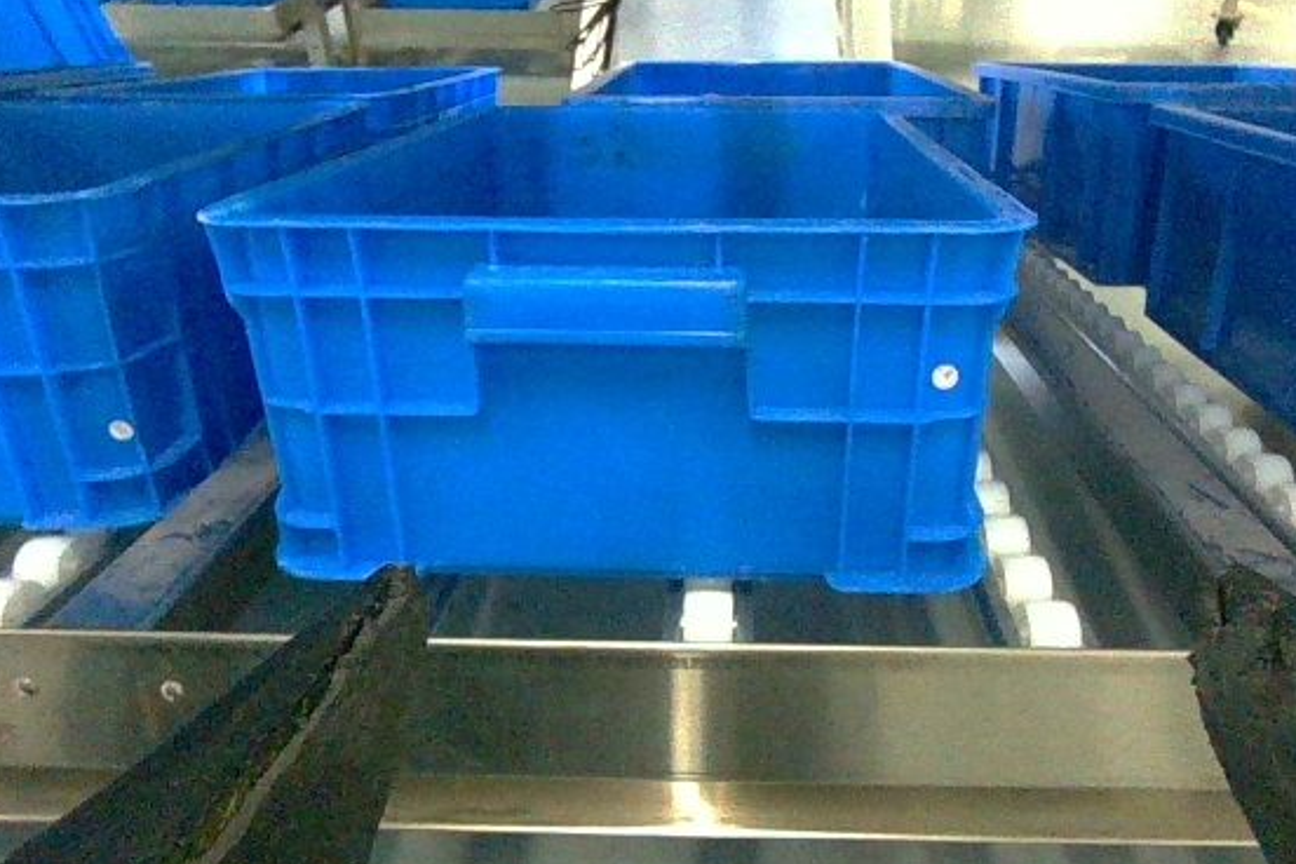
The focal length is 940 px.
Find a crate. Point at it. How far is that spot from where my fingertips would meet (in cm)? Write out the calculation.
Where the fingertips would meet: at (799, 603), depth: about 10.1 cm
Crate: at (597, 339), depth: about 34.7 cm
Forward = object depth - fingertip depth = 34.7 - 10.1 = 24.6 cm
Right of the fingertips: about -5.2 cm
Down from the fingertips: about -4.2 cm
Straight-line distance = sqrt(forward^2 + right^2 + down^2) = sqrt(24.6^2 + (-5.2)^2 + (-4.2)^2) = 25.5 cm
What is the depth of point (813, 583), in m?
0.45
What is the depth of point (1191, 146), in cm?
68.5
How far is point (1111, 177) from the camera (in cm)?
80.2
